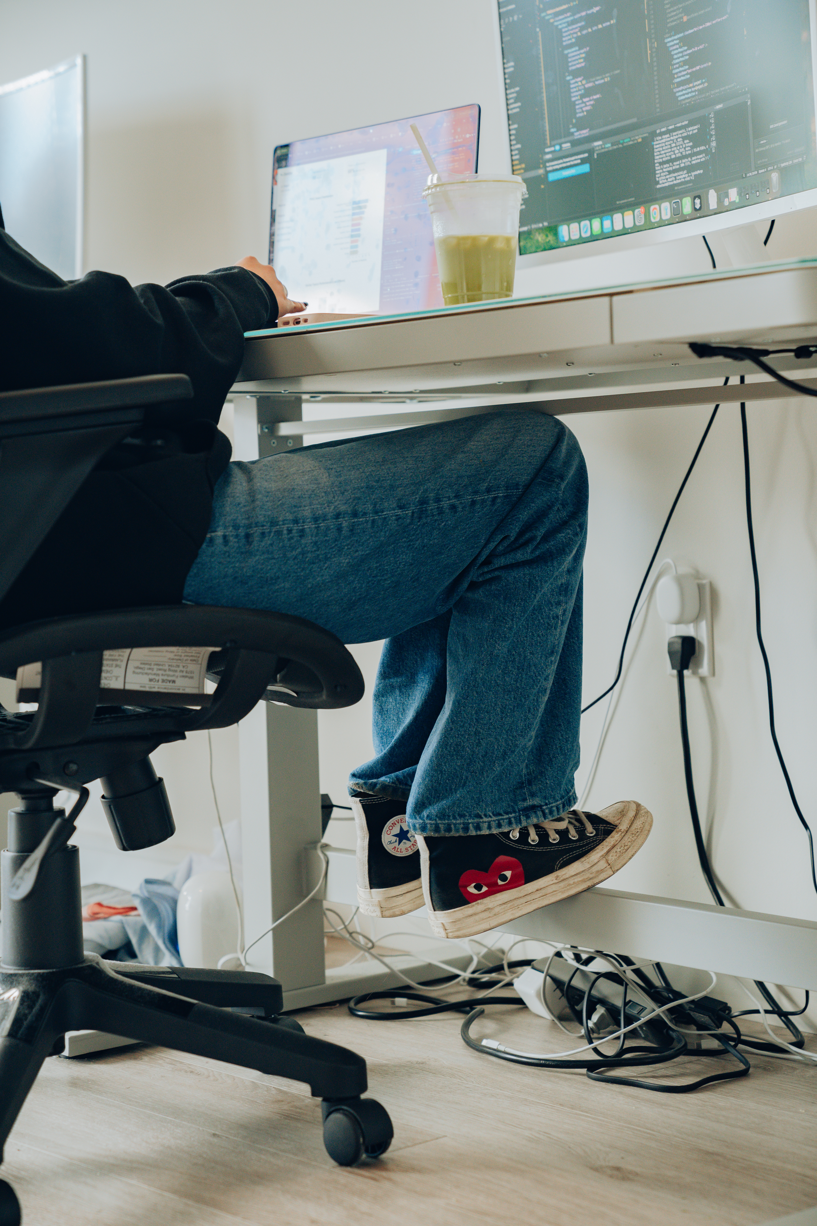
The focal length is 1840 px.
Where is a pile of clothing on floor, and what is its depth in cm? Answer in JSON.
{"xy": [149, 907], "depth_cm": 248.1}
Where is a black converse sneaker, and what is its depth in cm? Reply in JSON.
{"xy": [526, 867], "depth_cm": 190.5}
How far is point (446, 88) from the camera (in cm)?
250.8
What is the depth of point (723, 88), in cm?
201.0
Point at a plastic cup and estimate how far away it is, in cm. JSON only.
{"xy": [475, 234], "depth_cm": 197.0}
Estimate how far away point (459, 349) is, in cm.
167.6
